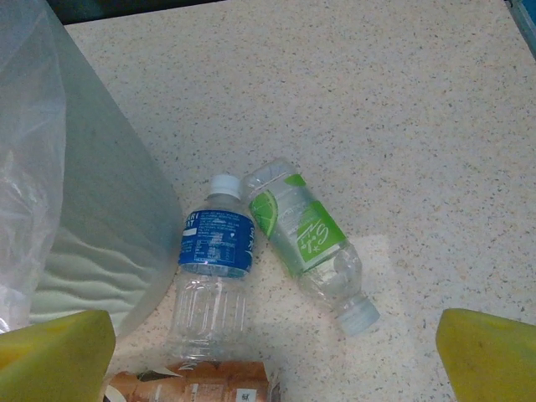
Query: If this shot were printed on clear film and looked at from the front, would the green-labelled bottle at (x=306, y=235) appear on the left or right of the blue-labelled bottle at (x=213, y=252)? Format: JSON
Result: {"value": "right"}
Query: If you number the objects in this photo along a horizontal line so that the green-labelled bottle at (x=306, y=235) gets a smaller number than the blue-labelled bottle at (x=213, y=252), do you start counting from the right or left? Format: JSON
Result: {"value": "right"}
